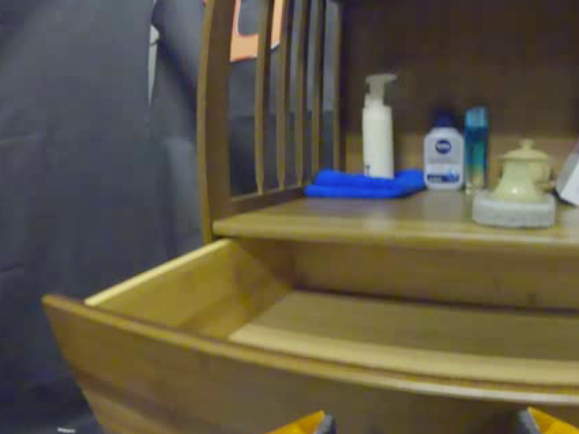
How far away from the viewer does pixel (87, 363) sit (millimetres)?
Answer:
The camera sees pixel (87, 363) at a depth of 252 millimetres.
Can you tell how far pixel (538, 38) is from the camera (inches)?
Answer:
Measured from the camera, pixel (538, 38) is 21 inches away.
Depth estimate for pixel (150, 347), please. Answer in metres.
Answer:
Relative to the camera, pixel (150, 347) sits at a depth of 0.20 metres.
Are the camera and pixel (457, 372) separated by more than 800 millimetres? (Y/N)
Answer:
N
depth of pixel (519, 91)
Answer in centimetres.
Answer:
Along the camera's viewing axis, pixel (519, 91) is 57 centimetres out.
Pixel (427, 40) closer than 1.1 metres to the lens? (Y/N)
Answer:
Y
